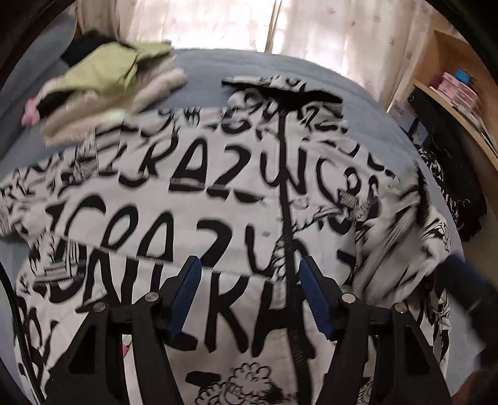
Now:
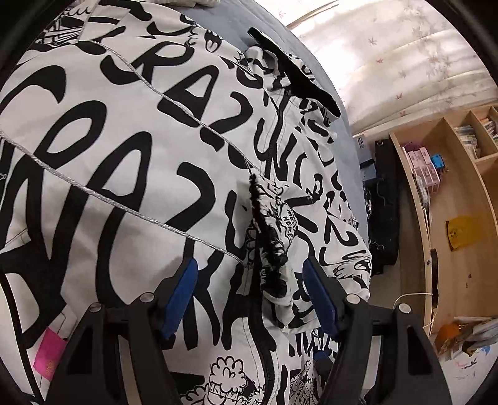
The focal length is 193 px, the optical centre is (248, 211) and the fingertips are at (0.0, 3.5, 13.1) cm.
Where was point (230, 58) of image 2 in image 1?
[212, 120]
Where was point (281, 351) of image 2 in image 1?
[323, 359]
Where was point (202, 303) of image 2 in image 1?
[226, 317]
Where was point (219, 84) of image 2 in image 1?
[211, 147]
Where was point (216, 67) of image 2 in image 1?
[201, 138]
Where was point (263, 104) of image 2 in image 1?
[257, 140]
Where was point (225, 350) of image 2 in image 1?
[252, 357]
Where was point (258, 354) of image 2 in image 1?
[294, 363]
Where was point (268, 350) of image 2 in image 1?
[305, 360]
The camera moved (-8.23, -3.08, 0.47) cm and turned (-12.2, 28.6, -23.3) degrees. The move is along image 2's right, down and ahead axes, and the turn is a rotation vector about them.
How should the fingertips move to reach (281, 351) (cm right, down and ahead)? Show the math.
Match in image 1: (323, 359)
Lens distortion: significant, but it mostly cancels in the depth
With the camera's turn undone = (323, 359) rotated by (12.2, -28.6, 23.3) degrees = (173, 300)
Disparity in x = 173 − 281 = -108 px
Pixels from centre = 173 − 248 = -75 px
Depth = (focal length × move right − pixels from centre × move ahead) ÷ disparity = (193 × (-8.23) − (-75) × 0.47) ÷ (-108) = (-1588.39 − (-35.25)) ÷ (-108) = -1553.14 ÷ (-108) = 14.4 cm
Right of the camera ≈ 3.2 cm
Down from the camera ≈ 13.2 cm
From the fingertips = (right, down, depth) − fingertips = (3.2, 13.2, 14.4) − (0.0, 3.5, 13.1) = (3.2, 9.7, 1.3) cm
Is that point where the fingertips would close? no
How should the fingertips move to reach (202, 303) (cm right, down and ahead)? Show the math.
Match in image 1: (226, 317)
Lens distortion: significant, but it mostly cancels in the depth
With the camera's turn undone = (226, 317) rotated by (12.2, -28.6, 23.3) degrees = (80, 248)
Disparity in x = 80 − 202 = -122 px
Pixels from centre = 80 − 248 = -168 px
Depth = (focal length × move right − pixels from centre × move ahead) ÷ disparity = (193 × (-8.23) − (-168) × 0.47) ÷ (-122) = (-1588.39 − (-78.96)) ÷ (-122) = -1509.43 ÷ (-122) = 12.4 cm
Right of the camera ≈ -3.3 cm
Down from the camera ≈ 6.6 cm
From the fingertips = (right, down, depth) − fingertips = (-3.3, 6.6, 12.4) − (0.0, 3.5, 13.1) = (-3.3, 3.1, -0.7) cm
Is that point where the fingertips would close? no
